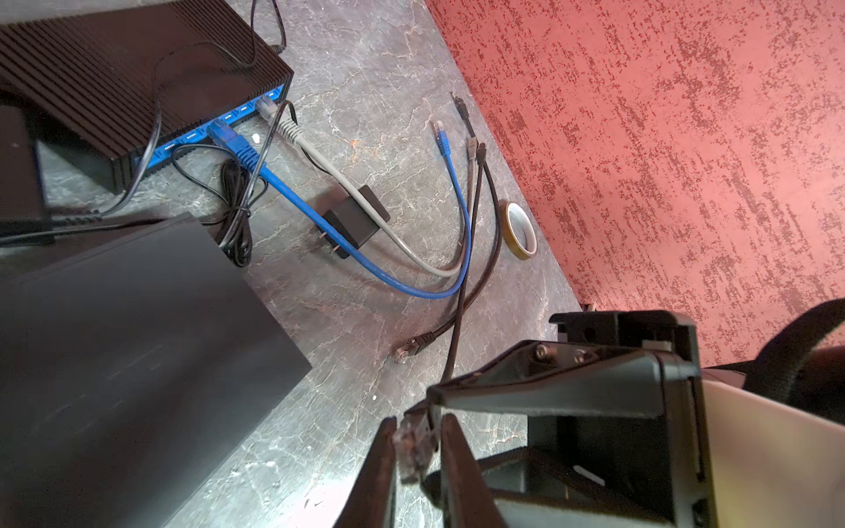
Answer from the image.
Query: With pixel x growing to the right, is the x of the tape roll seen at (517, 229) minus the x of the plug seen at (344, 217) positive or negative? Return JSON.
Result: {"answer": "positive"}
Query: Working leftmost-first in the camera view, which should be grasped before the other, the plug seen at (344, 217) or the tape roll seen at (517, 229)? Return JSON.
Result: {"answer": "the plug"}
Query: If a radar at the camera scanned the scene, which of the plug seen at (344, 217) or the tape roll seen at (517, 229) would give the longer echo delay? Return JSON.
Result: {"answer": "the tape roll"}
